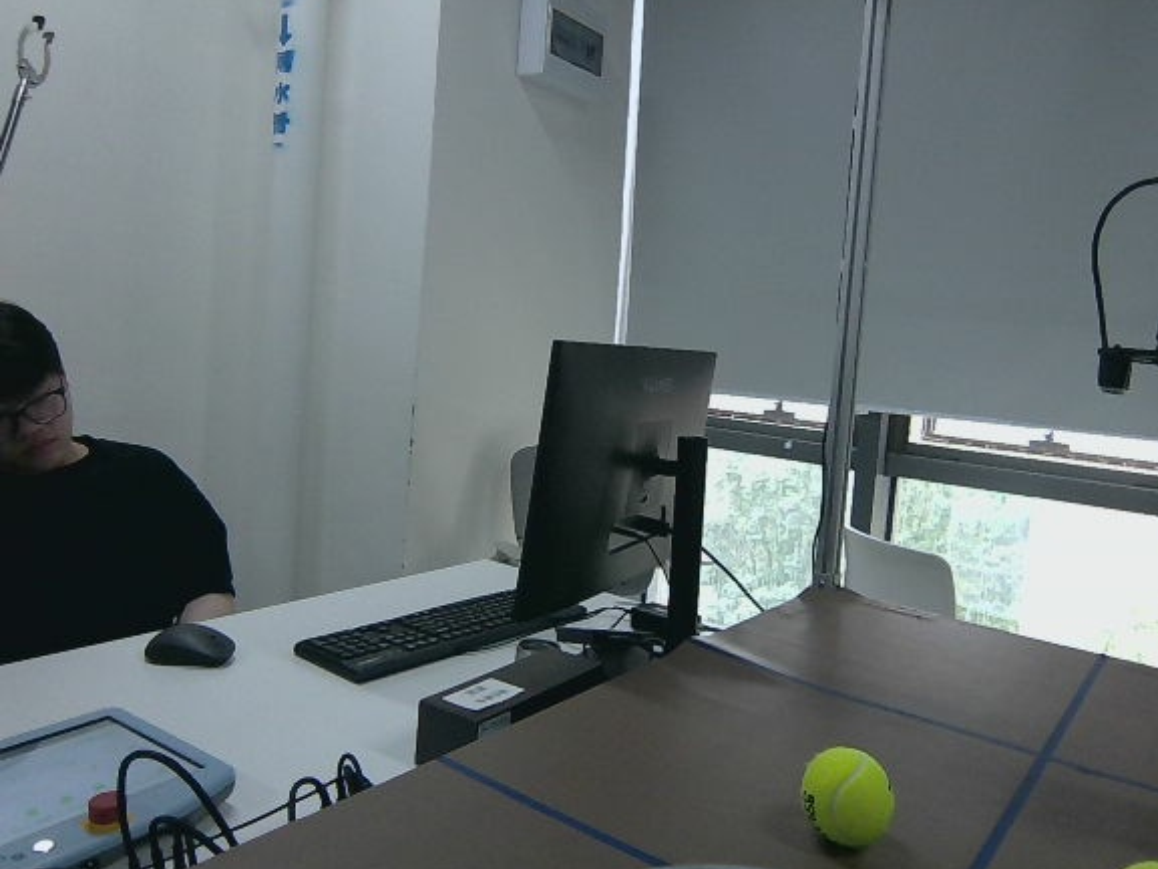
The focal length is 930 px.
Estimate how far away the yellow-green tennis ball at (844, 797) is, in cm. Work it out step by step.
Actual size ≈ 6.5 cm
Edges: (805, 811), (888, 783)
Size in pixels = √((888 − 805)² + (811 − 783)²) = 88 px
Depth = focal length × actual size ÷ size in pixels = 930 × 6.5 ÷ 88 = 68.7 cm
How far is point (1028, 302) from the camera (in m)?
2.568
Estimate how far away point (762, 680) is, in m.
1.016
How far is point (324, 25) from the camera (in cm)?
250.1
